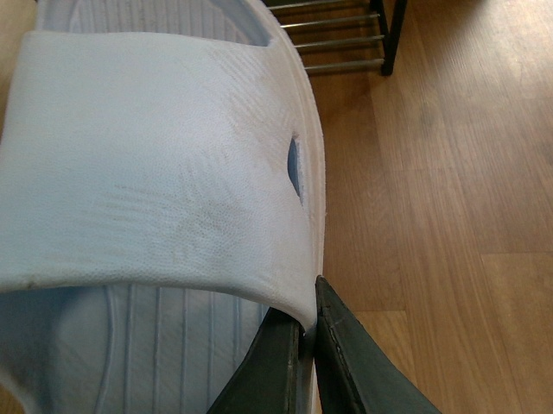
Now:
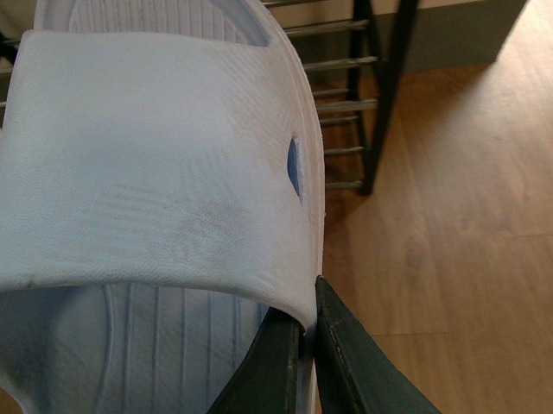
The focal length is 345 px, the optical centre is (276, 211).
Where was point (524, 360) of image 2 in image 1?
[527, 363]
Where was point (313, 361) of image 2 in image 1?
on the gripper
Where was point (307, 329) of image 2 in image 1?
on the gripper
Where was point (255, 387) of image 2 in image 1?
on the gripper
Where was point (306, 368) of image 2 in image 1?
on the gripper
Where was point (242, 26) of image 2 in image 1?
moved
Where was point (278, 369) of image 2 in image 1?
on the gripper
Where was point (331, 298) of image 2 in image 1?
on the gripper
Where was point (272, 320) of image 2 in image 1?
on the gripper
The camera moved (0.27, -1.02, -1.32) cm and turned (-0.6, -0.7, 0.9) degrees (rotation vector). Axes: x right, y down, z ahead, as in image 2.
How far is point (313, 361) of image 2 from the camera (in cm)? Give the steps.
In image 1: it moves with the camera, so can't triangulate
Depth: about 8.8 cm
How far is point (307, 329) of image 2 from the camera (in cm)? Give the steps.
In image 1: it moves with the camera, so can't triangulate
Depth: about 7.7 cm
